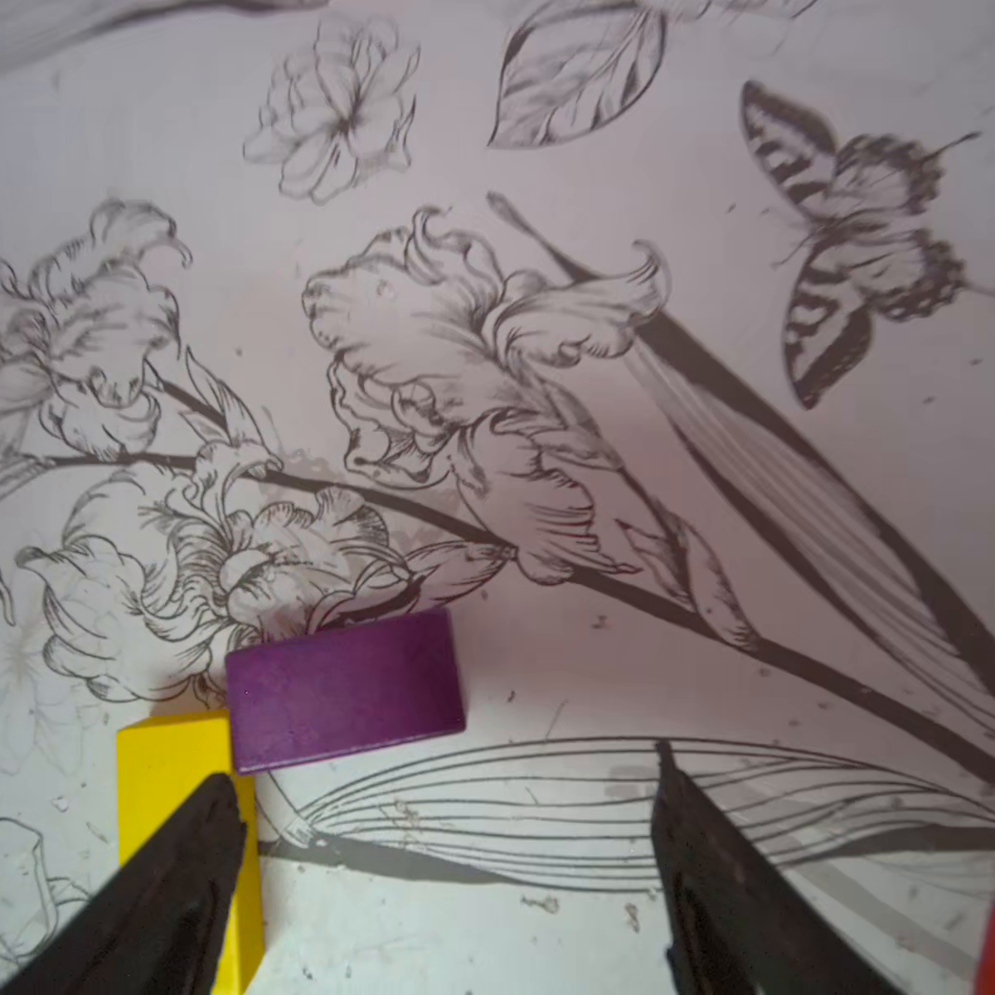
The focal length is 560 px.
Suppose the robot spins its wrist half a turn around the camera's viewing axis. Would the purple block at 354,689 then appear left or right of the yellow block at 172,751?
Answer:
left
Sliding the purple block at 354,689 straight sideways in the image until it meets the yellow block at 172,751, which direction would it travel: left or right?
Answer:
left
